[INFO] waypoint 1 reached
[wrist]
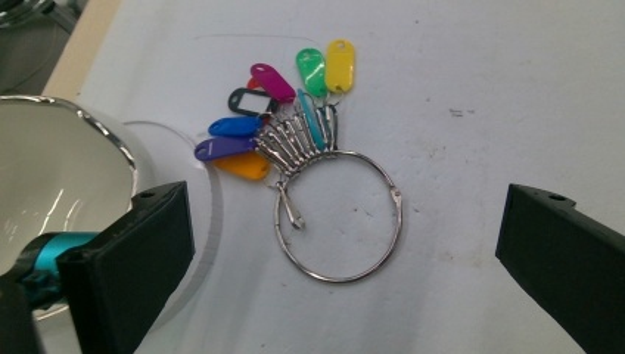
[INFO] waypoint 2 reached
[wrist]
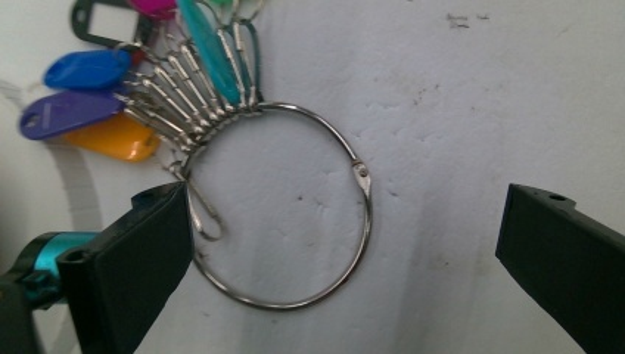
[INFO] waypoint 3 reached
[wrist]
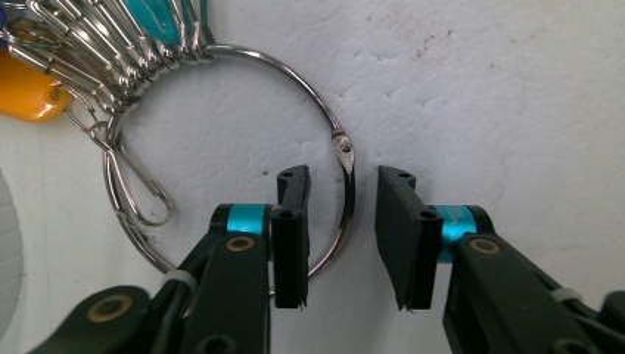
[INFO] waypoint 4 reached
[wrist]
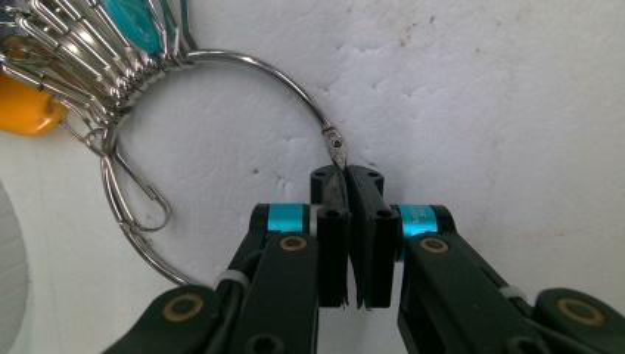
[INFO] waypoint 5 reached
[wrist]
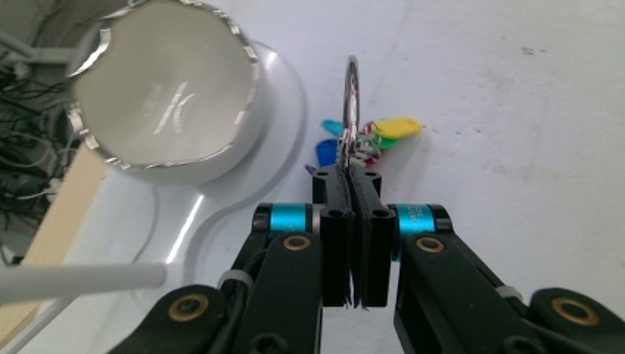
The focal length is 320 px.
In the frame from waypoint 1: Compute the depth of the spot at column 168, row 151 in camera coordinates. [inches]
About 9.8 in.

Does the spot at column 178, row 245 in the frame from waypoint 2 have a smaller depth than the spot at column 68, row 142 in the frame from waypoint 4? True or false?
True.

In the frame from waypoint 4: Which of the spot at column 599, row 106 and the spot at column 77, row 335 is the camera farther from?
The spot at column 77, row 335.

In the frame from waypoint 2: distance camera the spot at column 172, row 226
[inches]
About 3.2 in.

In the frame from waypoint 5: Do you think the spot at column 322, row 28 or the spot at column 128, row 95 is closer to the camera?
The spot at column 128, row 95.

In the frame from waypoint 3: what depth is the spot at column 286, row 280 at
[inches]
About 2.7 in.

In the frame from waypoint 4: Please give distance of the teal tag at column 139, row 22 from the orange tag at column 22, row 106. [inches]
About 2.1 in.

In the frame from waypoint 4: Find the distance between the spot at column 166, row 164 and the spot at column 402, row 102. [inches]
About 3.3 in.

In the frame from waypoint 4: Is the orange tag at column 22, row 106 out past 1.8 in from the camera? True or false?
True.

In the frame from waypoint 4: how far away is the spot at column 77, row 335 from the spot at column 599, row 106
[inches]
About 8.3 in.

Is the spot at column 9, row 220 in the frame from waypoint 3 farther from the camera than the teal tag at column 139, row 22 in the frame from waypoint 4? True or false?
True.

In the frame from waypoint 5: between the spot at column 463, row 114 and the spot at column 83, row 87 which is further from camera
The spot at column 463, row 114.

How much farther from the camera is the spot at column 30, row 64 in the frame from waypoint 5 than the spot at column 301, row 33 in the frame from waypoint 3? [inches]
53.5 in.

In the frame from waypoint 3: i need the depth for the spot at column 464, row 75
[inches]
About 3.9 in.

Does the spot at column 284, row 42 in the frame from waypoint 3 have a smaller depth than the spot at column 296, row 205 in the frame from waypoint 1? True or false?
True.

